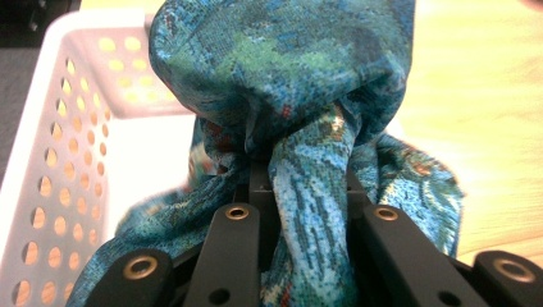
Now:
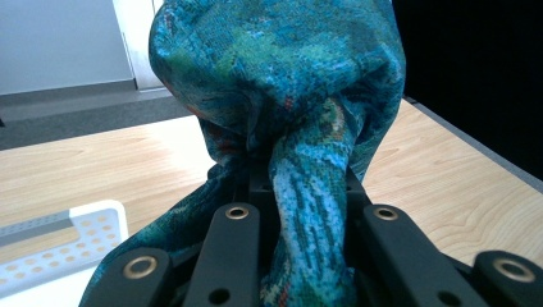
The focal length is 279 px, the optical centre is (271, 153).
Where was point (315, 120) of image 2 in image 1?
moved
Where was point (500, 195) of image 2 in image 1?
out of view
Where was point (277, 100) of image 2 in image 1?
moved
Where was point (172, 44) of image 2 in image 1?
moved
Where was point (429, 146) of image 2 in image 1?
out of view
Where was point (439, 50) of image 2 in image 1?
out of view
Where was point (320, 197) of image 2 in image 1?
moved
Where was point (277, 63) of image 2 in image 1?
moved
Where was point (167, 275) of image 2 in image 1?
on the gripper
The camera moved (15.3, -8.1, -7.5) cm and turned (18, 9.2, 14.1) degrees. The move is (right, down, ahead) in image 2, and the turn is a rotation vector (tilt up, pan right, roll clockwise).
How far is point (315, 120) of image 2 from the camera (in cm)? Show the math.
Match in image 1: it moved, so can't triangulate
Depth by eye ≈ 8.3 cm
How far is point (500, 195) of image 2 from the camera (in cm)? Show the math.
Match in image 1: out of view, so can't triangulate
Depth by eye ≈ 44.2 cm
